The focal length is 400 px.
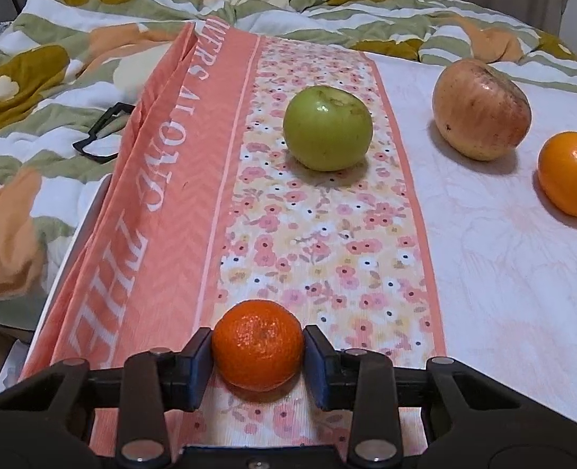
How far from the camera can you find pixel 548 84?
29.41 inches

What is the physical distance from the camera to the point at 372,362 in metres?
0.103

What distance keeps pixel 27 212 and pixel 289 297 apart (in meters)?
0.470

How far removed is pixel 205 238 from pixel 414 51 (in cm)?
69.0

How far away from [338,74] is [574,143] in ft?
0.660

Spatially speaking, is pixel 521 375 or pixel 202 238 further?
pixel 202 238

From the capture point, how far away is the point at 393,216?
21.9 cm

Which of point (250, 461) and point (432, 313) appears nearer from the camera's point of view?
point (250, 461)

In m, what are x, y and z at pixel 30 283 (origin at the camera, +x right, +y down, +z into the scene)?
(-0.354, 0.066, 0.460)

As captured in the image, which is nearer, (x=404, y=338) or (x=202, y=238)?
(x=404, y=338)

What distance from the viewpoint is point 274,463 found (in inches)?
2.34

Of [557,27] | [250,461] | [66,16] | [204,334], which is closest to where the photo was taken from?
[250,461]

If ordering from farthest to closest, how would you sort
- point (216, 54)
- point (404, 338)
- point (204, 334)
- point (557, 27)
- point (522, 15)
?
point (522, 15) → point (557, 27) → point (216, 54) → point (404, 338) → point (204, 334)

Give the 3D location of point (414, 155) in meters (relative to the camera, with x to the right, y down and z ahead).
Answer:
(0.085, -0.053, 0.254)

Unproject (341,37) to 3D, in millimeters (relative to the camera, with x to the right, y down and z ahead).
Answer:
(118, -417, 765)

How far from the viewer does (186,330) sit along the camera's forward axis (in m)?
0.172

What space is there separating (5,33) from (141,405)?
3.572 feet

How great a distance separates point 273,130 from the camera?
0.267 m

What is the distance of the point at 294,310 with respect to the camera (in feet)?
0.594

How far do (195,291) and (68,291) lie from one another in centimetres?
6.3

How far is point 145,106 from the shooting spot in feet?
0.829

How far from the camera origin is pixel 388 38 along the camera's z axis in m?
0.804

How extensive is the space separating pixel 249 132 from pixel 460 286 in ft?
0.550
